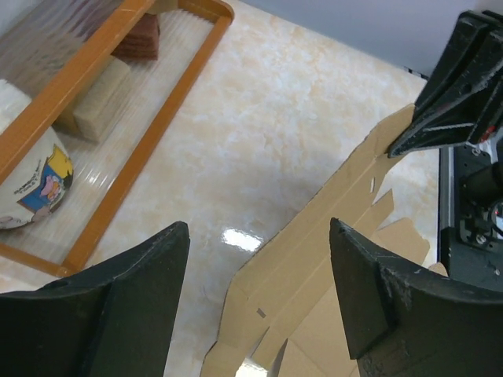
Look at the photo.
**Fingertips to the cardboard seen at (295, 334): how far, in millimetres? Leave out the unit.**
277

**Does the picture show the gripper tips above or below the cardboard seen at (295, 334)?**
above

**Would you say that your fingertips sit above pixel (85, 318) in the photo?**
yes

